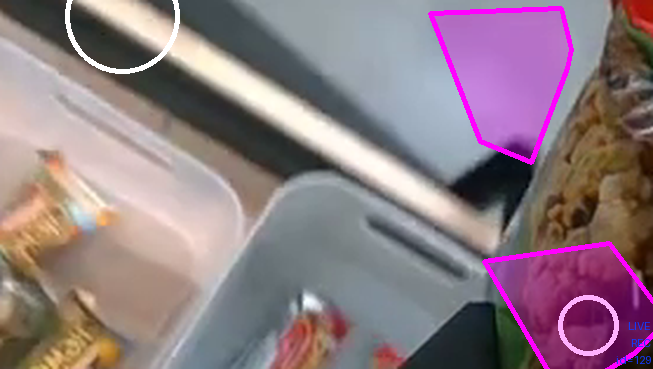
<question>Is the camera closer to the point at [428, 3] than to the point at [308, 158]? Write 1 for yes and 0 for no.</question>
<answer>0</answer>
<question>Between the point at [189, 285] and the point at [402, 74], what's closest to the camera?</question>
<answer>point at [189, 285]</answer>
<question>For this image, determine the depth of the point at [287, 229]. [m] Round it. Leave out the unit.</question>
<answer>0.35</answer>
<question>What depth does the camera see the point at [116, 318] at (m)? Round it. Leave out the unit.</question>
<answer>0.38</answer>
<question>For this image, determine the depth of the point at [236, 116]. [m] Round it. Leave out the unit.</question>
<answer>0.41</answer>
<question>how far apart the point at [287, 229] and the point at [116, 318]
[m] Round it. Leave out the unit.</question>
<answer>0.09</answer>
